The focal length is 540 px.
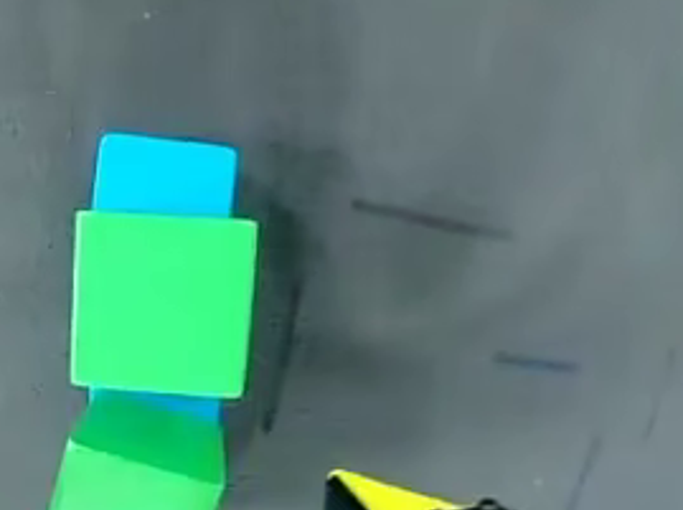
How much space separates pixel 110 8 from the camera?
0.419 feet

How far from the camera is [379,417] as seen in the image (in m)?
0.156

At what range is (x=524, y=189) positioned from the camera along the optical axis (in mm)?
162

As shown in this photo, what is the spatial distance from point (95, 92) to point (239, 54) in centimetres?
4.1

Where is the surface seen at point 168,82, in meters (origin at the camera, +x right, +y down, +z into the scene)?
(-0.044, -0.047, 0.134)

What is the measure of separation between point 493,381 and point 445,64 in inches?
3.78

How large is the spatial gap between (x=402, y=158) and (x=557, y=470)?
0.407ft

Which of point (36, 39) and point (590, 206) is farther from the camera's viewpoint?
point (590, 206)

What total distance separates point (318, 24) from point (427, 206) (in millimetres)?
59

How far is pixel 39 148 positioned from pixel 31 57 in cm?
2.7

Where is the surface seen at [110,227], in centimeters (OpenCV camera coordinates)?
(-3.6, -0.5, 7.8)

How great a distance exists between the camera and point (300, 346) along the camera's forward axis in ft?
0.486

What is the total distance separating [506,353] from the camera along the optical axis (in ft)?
0.541

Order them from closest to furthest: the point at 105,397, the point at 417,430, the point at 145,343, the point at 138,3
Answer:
the point at 145,343 → the point at 105,397 → the point at 138,3 → the point at 417,430

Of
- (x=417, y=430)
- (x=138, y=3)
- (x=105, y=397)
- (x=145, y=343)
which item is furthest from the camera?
(x=417, y=430)

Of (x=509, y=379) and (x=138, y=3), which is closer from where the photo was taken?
(x=138, y=3)

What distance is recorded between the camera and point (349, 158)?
0.483ft

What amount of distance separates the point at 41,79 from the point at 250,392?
0.106 m

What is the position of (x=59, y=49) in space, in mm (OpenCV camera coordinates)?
(-73, -59, 125)

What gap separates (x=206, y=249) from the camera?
0.082 meters

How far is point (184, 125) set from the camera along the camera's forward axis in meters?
0.136

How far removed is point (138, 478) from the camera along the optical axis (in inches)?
3.30

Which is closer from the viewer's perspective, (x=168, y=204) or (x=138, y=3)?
(x=168, y=204)
